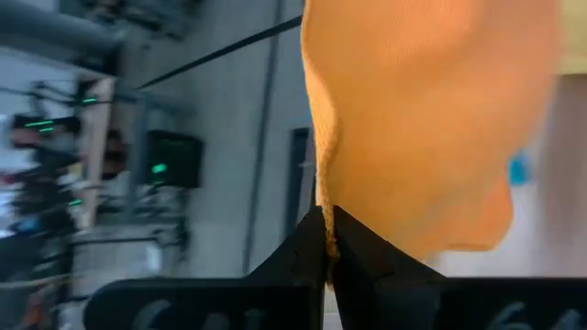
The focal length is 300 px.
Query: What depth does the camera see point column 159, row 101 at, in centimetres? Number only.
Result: 315
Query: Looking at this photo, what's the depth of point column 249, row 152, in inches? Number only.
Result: 90
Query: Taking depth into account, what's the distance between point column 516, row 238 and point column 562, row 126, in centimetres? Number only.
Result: 13
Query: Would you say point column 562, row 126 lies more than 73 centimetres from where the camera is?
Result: No
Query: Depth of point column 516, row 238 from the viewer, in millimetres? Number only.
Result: 337
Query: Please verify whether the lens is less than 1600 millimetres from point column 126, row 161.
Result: No
